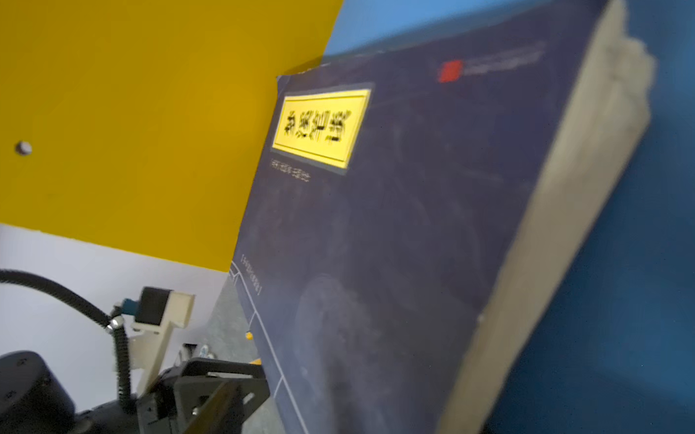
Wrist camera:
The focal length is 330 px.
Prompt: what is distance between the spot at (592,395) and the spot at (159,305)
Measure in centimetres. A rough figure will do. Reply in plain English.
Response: They're about 33 centimetres apart.

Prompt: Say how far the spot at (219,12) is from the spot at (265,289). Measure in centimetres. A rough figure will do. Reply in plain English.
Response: Approximately 15 centimetres.

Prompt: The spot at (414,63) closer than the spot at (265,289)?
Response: yes

